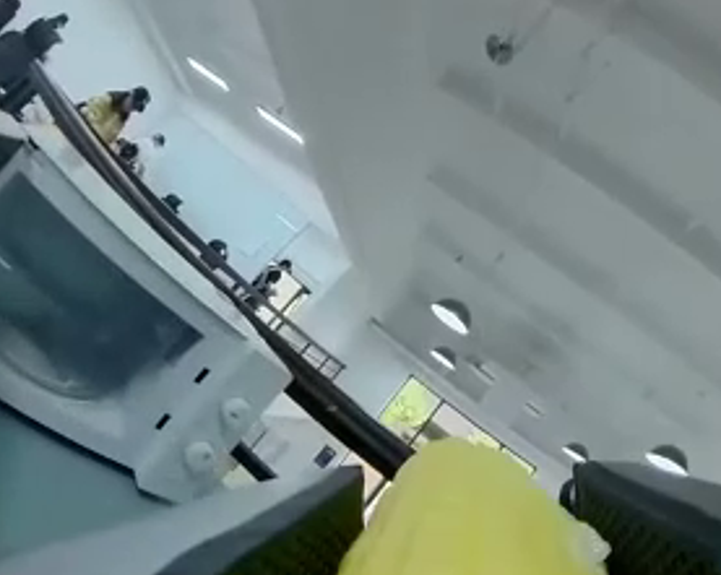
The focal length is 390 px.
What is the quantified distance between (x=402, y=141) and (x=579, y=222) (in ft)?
6.731

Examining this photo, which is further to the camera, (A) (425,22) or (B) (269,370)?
(A) (425,22)

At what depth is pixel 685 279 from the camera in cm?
287.3

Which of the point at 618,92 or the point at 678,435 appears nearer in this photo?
the point at 618,92

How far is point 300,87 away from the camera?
2.651 m

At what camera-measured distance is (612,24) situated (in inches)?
72.09

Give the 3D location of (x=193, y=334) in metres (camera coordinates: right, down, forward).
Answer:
(-0.215, 0.059, 0.510)

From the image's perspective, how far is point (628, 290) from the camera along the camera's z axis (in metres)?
3.543

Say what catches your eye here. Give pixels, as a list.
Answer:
- microwave (87, 331)

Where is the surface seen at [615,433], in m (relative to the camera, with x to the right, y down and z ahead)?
(4.399, 2.698, 5.775)

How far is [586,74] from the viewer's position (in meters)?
2.305

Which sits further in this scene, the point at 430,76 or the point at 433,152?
the point at 433,152

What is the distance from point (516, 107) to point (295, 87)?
73.61 inches

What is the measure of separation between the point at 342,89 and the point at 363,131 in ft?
2.033

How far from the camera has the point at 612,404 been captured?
5345 millimetres

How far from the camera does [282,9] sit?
6.751 ft

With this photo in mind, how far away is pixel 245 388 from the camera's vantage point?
0.516 m

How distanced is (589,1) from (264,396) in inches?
109.42
